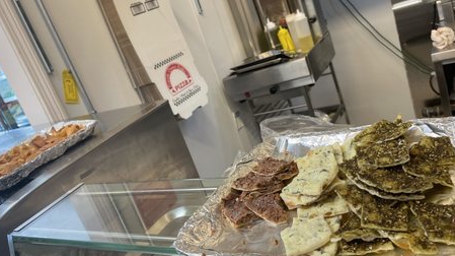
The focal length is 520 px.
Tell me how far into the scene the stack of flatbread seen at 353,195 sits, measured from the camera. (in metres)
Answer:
0.845m from the camera.
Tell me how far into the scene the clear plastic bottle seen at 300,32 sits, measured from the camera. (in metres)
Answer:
2.216m from the camera.
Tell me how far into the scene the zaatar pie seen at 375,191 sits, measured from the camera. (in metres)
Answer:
0.818m from the camera.
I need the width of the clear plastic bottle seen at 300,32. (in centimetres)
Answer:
Around 8.3cm, I'd say.
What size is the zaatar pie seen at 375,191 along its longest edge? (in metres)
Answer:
It's 0.147m long.
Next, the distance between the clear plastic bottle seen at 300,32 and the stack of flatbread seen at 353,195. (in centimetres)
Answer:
Roughly 147.8cm in a straight line.
